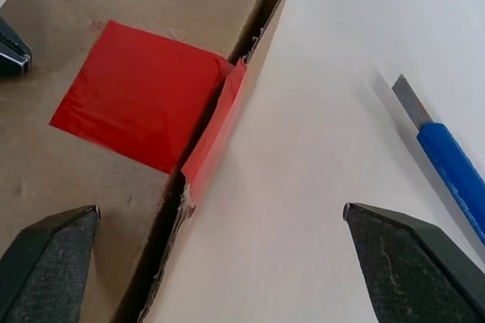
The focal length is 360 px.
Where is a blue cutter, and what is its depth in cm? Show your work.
Pixel: (459, 179)
Edge pixels: (443, 178), (470, 160)
Span in pixels = sqrt((470 - 443)^2 + (178 - 160)^2) = 32 px
Real span: about 1.4 cm
Depth = focal length * real span / span in pixels = 360 * 1.4 / 32 = 15.7 cm
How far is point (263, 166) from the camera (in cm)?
16.6
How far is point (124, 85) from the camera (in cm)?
11.2
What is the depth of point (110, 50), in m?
0.117
